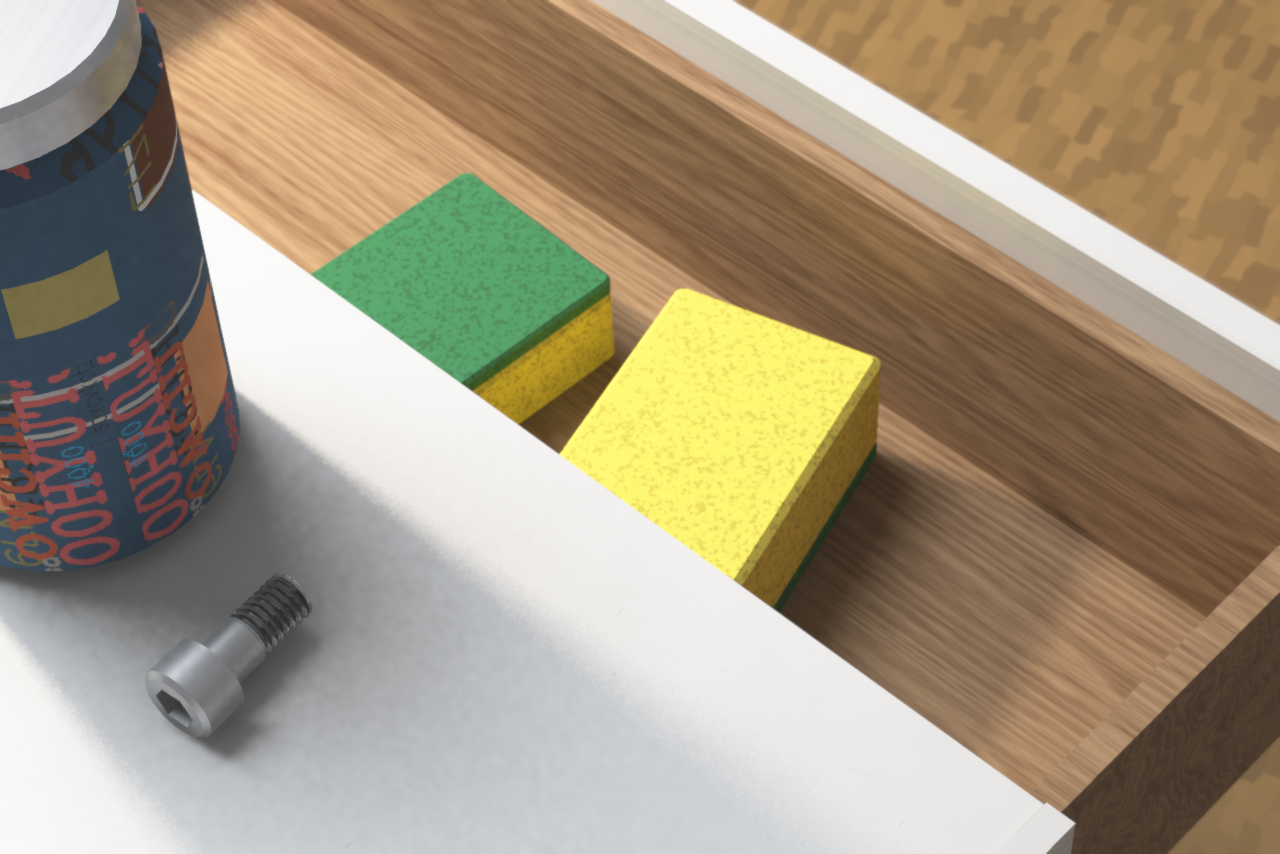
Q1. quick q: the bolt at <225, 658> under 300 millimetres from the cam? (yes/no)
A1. no

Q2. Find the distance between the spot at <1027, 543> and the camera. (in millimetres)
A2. 757 millimetres

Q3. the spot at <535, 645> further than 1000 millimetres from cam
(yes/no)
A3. no

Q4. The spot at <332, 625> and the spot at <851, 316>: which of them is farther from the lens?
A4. the spot at <851, 316>

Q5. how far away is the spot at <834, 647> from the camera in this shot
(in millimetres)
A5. 737 millimetres

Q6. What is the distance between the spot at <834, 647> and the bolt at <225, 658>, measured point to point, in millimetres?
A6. 197 millimetres

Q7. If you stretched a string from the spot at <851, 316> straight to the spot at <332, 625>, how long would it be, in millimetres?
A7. 213 millimetres

